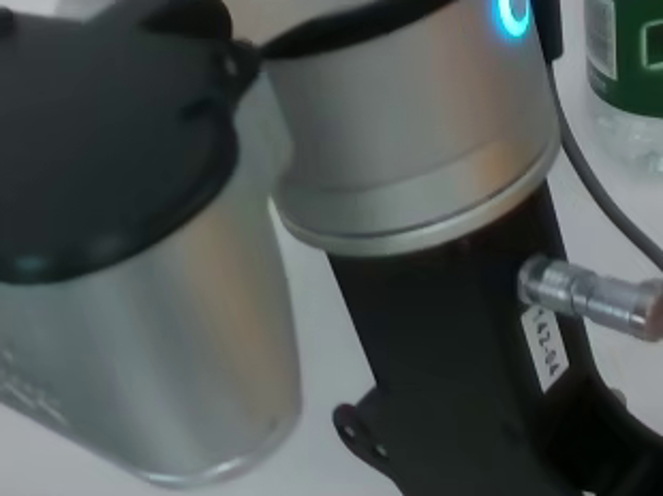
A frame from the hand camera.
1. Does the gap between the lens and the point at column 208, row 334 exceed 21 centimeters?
no
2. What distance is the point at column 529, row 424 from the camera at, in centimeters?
22.6 centimeters.
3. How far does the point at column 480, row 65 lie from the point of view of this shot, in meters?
About 0.179 meters from the camera.
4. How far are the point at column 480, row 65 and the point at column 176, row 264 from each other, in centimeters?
My estimate is 7.6 centimeters.
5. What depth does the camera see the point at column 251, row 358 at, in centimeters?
Somewhere near 12.7 centimeters.
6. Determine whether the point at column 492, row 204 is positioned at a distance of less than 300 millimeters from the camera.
yes
